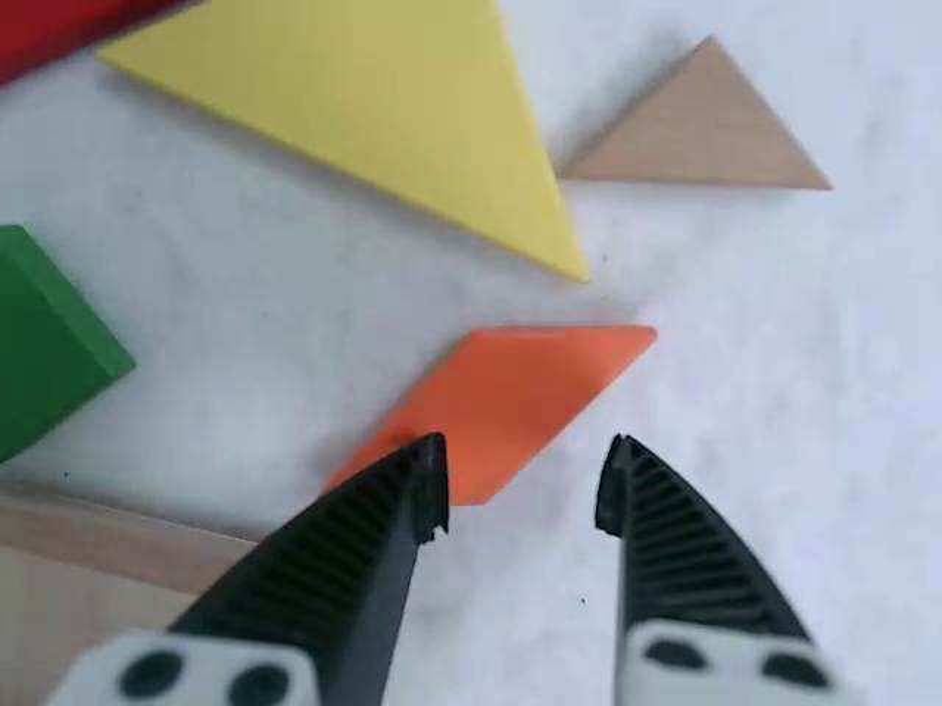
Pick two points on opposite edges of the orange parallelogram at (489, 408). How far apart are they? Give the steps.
Real span ≈ 2.8 cm
Opposite edges: (442, 359), (536, 456)
Span in the image = √((536 - 442)² + (456 - 359)²) = 135 px
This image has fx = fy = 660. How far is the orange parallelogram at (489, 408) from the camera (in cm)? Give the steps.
Distance = focal length · real span / span in the image = 660 · 2.8 / 135 = 13.7 cm
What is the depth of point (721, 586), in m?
0.09
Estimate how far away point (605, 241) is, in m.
0.13
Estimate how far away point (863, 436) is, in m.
0.14
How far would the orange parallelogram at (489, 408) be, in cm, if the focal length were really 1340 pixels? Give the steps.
Distance = focal length · real span / span in the image = 1340 · 2.8 / 135 = 27.8 cm
